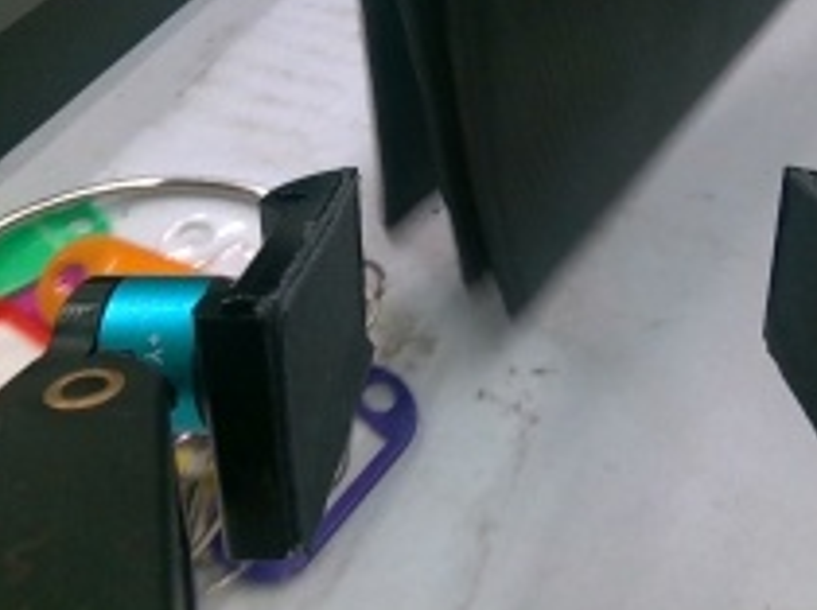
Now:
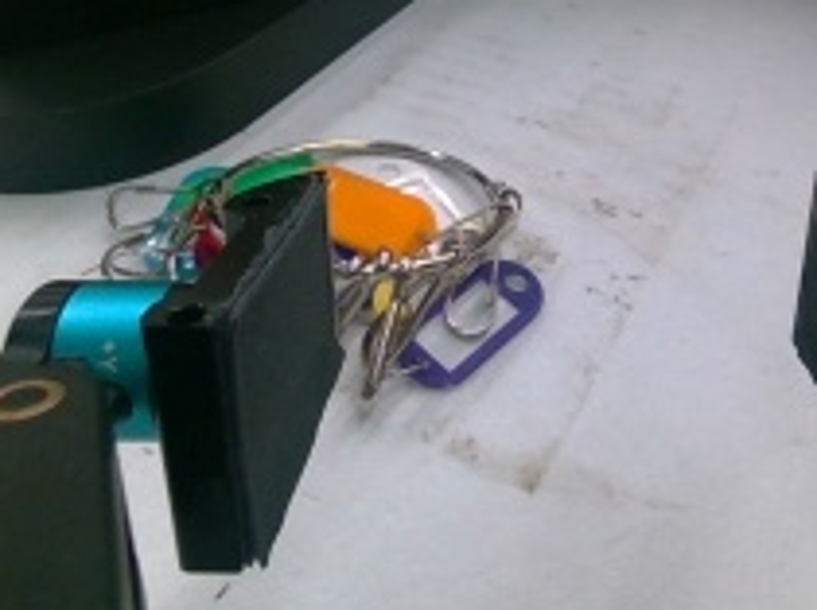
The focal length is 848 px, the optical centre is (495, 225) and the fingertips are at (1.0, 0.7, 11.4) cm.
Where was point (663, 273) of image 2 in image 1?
[578, 360]
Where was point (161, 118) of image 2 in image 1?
out of view
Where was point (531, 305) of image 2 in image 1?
[400, 429]
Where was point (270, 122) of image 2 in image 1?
[37, 148]
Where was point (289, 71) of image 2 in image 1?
[78, 62]
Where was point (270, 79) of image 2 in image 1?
[51, 74]
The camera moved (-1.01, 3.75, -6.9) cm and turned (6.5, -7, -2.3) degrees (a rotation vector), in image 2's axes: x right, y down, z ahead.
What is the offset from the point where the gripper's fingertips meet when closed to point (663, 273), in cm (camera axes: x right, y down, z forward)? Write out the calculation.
In image 1: (578, 360)
Lens distortion: small
Corrected for the turn = (578, 360) rotated by (-6.5, 7, 2.3) degrees = (680, 470)
Disparity in y = 470 − 273 = 197 px
Pixels from centre = 470 − 225 = 245 px
Depth = (focal length × move down − pixels from centre × move ahead) / disparity = (848 × 3.75 − 245 × (-6.9)) / 197 = (3180 − (-1690.5)) / 197 = 4870.5 / 197 = 24.7 cm
Right of the camera = (x − centre x) × depth / focal length = (663 − 495) × 24.7 / 848 = 4.9 cm
Down from the camera = (y − centre y) × depth / focal length = (273 − 225) × 24.7 / 848 = 1.4 cm
Offset = (right, down, depth) − fingertips = (4.9, 1.4, 24.7) − (1.0, 0.7, 11.4) = (3.9, 0.7, 13.3) cm
Between the fingers? no
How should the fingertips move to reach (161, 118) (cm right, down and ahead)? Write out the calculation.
In image 1: out of view, so can't triangulate
Depth ≈ 26.3 cm
Right of the camera = (x − centre x) × depth / focal length = (161 − 495) × 26.3 / 848 = -10.4 cm
Down from the camera = (y − centre y) × depth / focal length = (118 − 225) × 26.3 / 848 = -3.3 cm
Offset = (right, down, depth) − fingertips = (-10.4, -3.3, 26.3) − (1.0, 0.7, 11.4) = (-11.4, -4.0, 14.9) cm
Between the fingers? no
